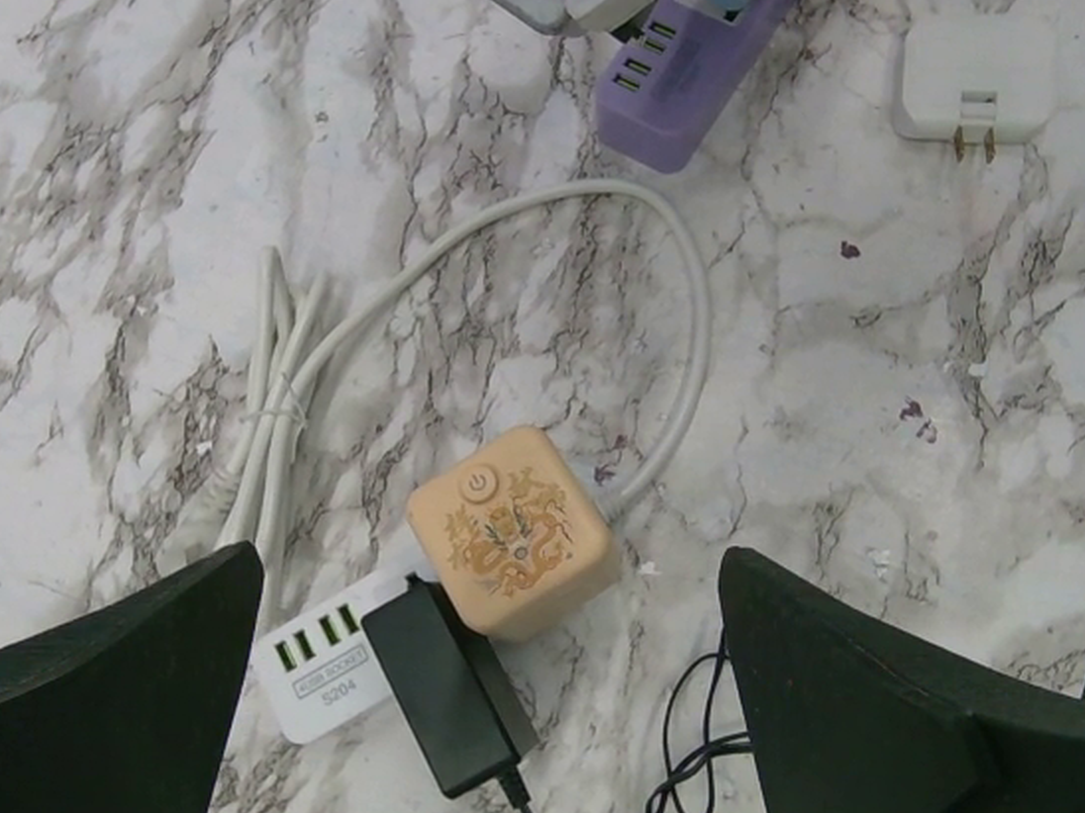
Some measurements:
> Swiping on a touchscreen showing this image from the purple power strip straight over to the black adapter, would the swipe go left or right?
left
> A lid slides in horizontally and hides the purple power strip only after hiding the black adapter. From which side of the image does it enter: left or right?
left
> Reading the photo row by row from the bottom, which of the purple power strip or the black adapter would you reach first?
the black adapter
